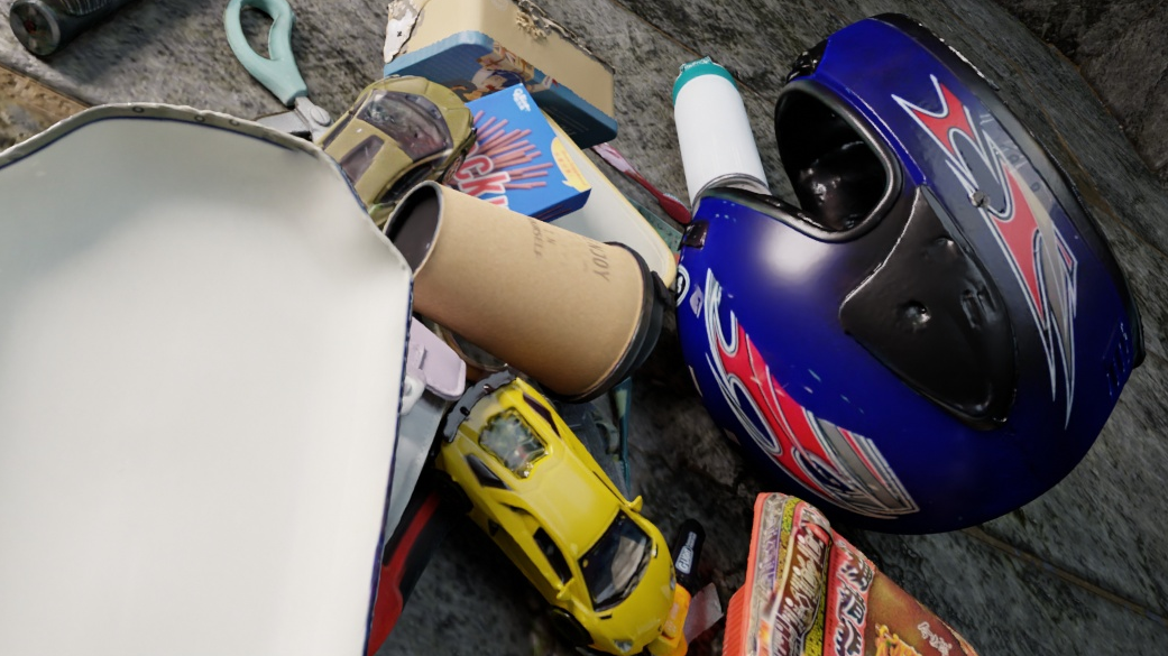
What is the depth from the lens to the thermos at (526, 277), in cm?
53.6
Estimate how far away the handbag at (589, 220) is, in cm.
64.6
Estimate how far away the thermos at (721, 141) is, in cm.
92.5
